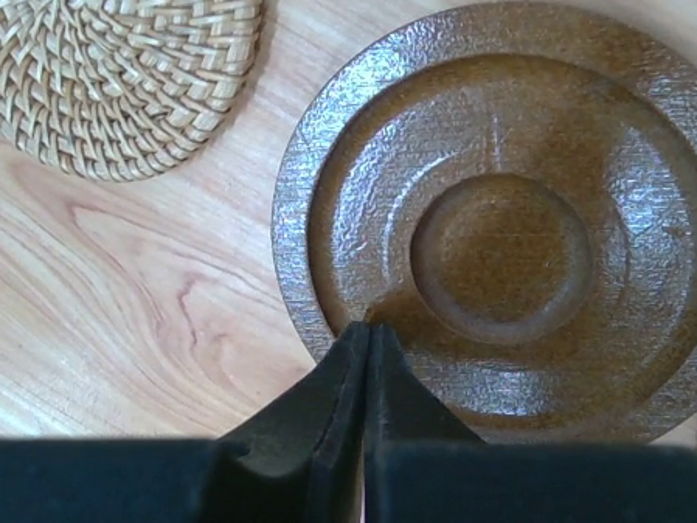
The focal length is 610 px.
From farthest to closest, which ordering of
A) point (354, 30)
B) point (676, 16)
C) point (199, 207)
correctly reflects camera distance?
point (199, 207) > point (354, 30) > point (676, 16)

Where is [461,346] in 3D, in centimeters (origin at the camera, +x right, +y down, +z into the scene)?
(2.7, 2.1, 14.4)

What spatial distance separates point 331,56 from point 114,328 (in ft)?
0.359

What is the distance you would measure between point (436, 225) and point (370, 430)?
0.063 meters

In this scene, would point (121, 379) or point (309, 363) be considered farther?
point (121, 379)

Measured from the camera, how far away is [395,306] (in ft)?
0.481

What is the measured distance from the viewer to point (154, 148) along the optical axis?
155 mm

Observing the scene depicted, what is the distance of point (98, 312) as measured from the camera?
191 millimetres

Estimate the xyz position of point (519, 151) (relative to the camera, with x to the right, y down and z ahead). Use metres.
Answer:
(0.036, -0.023, 0.124)

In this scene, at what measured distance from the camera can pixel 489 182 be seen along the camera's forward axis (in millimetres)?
130

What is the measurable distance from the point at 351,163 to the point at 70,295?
0.107 metres

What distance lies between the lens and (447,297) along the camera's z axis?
5.60 inches

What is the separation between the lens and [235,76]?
142mm

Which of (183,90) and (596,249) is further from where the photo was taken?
(183,90)

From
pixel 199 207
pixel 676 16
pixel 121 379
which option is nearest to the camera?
pixel 676 16

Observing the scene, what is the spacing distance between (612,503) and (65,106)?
0.541ft

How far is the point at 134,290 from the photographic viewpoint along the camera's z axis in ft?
0.602

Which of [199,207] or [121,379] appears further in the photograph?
[121,379]

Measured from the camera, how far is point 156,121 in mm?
153

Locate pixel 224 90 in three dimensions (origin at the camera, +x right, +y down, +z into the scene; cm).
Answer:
(-2.9, -4.0, 14.4)

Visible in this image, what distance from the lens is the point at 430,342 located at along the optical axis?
146mm

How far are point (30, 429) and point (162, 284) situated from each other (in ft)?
0.295

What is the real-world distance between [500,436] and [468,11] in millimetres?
98
